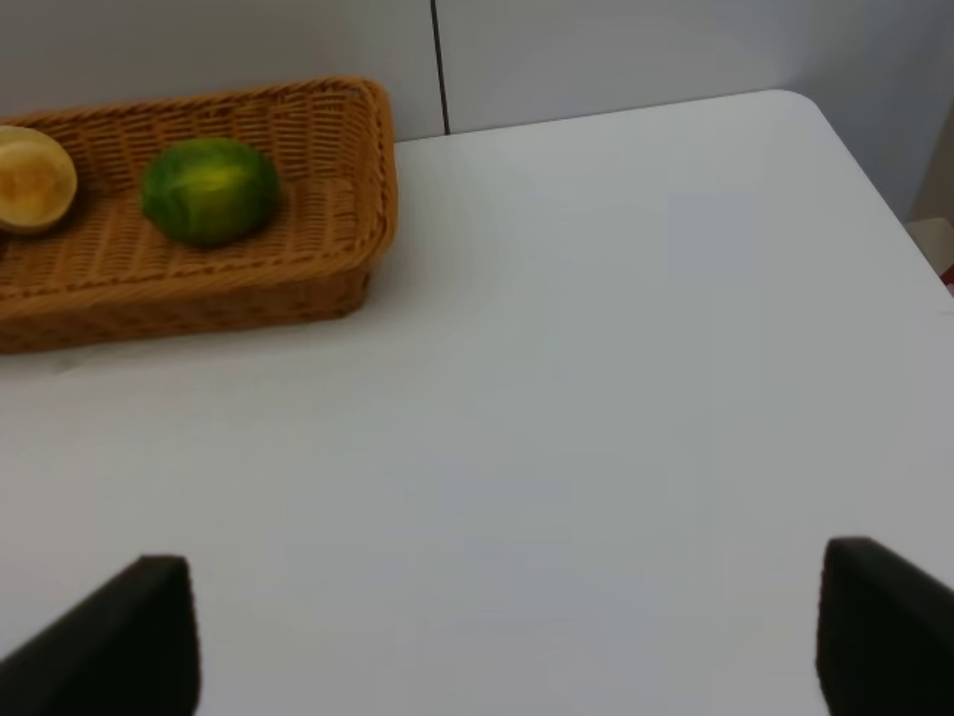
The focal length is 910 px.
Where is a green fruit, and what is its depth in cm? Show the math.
Pixel: (210, 190)
Edge pixels: (142, 193), (279, 193)
Apparent span = 279 - 142 = 137 px
True span ≈ 8.1 cm
Distance from the camera = focal length * true span / apparent span = 910 * 8.1 / 137 = 53.8 cm
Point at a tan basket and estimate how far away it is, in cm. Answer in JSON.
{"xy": [105, 279], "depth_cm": 49.6}
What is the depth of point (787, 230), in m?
0.572
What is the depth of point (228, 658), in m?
0.398
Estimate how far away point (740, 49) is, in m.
0.658
